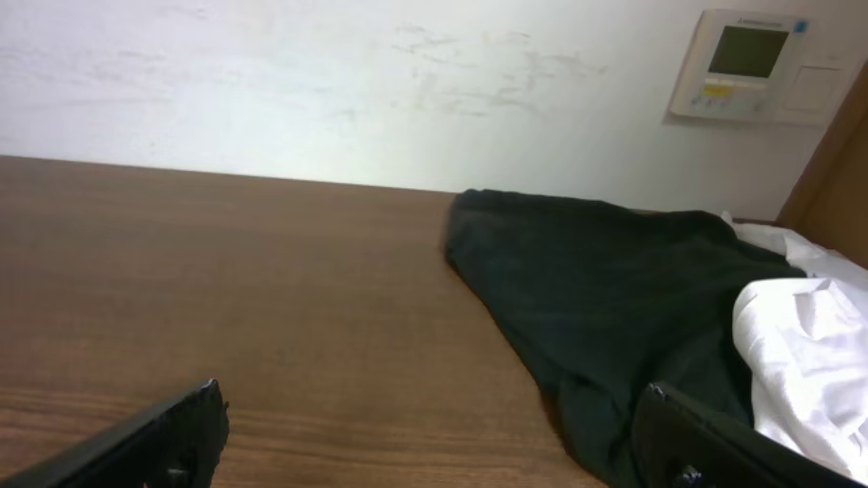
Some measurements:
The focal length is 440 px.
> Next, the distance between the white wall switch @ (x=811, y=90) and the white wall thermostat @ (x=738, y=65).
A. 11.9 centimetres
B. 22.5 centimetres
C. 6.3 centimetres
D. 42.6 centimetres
A. 11.9 centimetres
